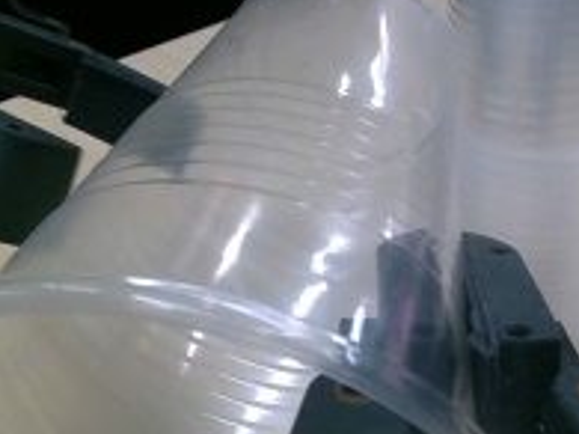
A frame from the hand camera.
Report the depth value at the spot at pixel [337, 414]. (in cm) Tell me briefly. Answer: Looking through the camera, the spot at pixel [337, 414] is about 6.8 centimeters away.
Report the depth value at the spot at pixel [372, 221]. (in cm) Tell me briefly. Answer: Looking through the camera, the spot at pixel [372, 221] is about 9.3 centimeters away.
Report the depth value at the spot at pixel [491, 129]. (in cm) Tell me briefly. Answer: Looking through the camera, the spot at pixel [491, 129] is about 18.5 centimeters away.
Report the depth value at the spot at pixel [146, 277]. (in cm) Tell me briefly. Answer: Looking through the camera, the spot at pixel [146, 277] is about 7.4 centimeters away.
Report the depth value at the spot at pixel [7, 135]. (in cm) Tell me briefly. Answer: Looking through the camera, the spot at pixel [7, 135] is about 12.4 centimeters away.
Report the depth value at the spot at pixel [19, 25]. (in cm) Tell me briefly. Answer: Looking through the camera, the spot at pixel [19, 25] is about 20.1 centimeters away.
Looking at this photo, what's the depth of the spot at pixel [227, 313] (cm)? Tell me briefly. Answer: The camera is separated from the spot at pixel [227, 313] by 7.2 centimeters.
